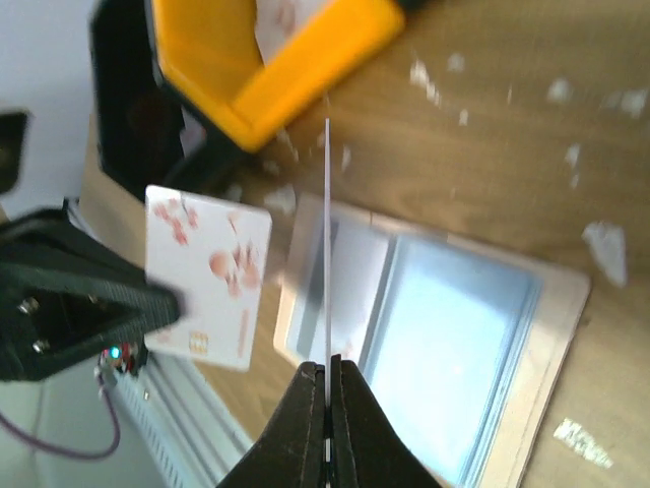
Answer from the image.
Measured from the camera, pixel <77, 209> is 64.7 cm away.
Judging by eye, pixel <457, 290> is 17.4 cm from the camera.
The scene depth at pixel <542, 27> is 15.6 cm.
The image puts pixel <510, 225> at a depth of 16.3 cm.
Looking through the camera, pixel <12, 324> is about 17.2 cm away.
